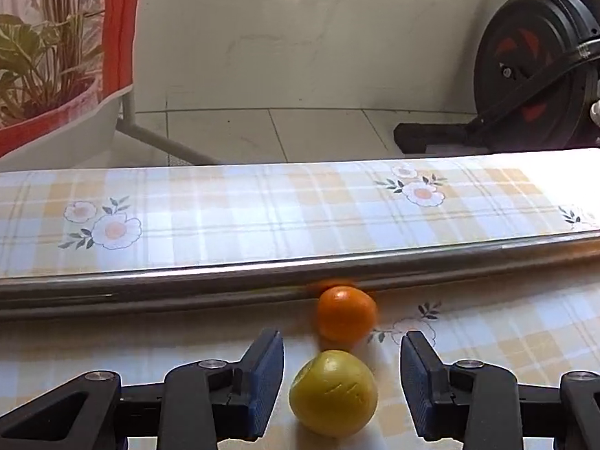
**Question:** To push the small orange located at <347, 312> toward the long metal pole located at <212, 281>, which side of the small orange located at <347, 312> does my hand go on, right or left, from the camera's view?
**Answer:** Right.

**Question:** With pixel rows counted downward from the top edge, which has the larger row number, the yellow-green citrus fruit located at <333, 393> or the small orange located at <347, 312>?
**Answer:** The yellow-green citrus fruit.

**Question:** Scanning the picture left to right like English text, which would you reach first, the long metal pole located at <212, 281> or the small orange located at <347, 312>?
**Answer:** The long metal pole.

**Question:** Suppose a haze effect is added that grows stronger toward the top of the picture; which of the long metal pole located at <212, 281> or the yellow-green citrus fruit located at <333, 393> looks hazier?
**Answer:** The long metal pole.

